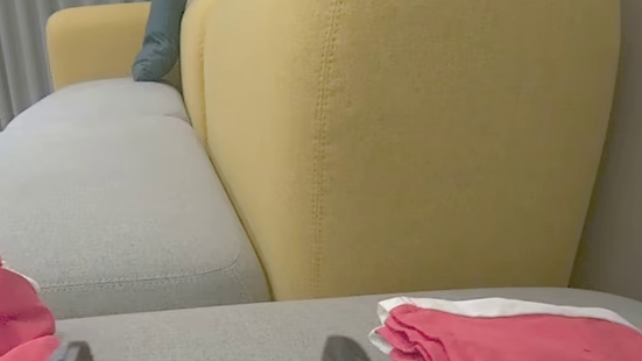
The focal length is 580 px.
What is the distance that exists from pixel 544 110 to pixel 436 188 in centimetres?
11.5

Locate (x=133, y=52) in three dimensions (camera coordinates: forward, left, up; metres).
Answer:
(2.709, 0.860, 0.589)

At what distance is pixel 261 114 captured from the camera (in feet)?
2.439

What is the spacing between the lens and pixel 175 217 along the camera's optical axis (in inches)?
29.04

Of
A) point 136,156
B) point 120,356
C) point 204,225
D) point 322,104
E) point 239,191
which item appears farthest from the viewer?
point 136,156

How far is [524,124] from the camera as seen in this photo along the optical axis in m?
0.593

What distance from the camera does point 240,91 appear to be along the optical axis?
35.62 inches

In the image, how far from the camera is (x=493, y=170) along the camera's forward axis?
59.6 centimetres

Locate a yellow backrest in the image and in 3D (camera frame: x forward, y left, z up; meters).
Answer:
(409,79), at (0.558, -0.073, 0.084)

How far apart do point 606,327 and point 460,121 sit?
26.7 cm

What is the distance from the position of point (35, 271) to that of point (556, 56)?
54.7 centimetres

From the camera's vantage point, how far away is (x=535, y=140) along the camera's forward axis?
60.1 cm

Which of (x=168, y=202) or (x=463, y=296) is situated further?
(x=168, y=202)

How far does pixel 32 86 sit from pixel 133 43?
4.132 feet

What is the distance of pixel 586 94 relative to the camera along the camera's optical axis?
60.7 cm

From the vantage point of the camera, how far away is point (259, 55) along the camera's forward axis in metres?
0.750

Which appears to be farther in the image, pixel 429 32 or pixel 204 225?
pixel 204 225

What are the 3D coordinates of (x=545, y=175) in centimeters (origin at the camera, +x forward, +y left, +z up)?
(61.5, -21.1, 0.0)
